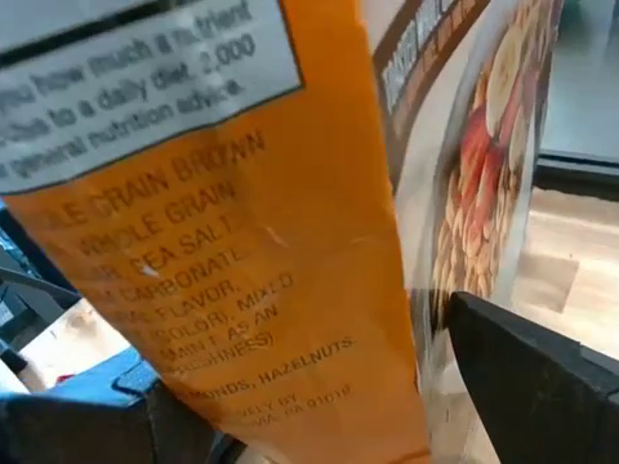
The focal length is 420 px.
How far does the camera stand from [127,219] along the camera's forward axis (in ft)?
0.154

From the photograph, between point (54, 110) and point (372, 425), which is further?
point (372, 425)

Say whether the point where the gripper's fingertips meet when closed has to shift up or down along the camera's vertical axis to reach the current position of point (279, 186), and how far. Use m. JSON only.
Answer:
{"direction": "up", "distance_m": 0.026}

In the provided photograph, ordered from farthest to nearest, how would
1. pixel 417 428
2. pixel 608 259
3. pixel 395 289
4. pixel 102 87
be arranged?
1. pixel 608 259
2. pixel 417 428
3. pixel 395 289
4. pixel 102 87

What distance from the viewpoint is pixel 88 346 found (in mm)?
284

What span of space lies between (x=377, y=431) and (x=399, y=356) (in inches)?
0.89

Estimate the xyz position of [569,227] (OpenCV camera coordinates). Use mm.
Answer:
(158, -3, 254)

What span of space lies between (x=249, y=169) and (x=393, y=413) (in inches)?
2.34

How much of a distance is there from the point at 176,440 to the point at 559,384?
0.207 feet

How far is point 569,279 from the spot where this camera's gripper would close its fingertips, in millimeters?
178

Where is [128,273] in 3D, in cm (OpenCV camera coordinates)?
(-2.2, 0.5, 5.1)

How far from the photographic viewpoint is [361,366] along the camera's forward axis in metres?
0.071

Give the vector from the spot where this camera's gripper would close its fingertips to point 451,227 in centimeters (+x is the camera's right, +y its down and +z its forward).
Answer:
(2.5, -2.1, -0.9)

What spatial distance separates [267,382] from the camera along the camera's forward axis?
0.067 m

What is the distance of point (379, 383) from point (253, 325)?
0.029 meters

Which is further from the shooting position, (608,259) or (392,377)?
(608,259)

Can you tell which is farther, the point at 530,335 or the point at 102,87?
the point at 530,335

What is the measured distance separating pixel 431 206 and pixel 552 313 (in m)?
0.170

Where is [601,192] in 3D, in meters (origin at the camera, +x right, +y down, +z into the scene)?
(0.188, -0.025, 0.269)

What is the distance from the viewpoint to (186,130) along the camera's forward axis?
0.143 feet

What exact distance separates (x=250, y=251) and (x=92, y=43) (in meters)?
0.028

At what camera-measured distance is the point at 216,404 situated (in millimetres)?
69

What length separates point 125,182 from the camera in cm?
4.5

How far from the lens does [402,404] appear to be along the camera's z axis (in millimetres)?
81

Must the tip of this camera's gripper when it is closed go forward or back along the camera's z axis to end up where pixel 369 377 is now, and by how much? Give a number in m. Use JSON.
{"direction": "back", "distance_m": 0.036}

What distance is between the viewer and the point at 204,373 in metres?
0.063

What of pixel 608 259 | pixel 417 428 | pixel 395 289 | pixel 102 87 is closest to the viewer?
pixel 102 87
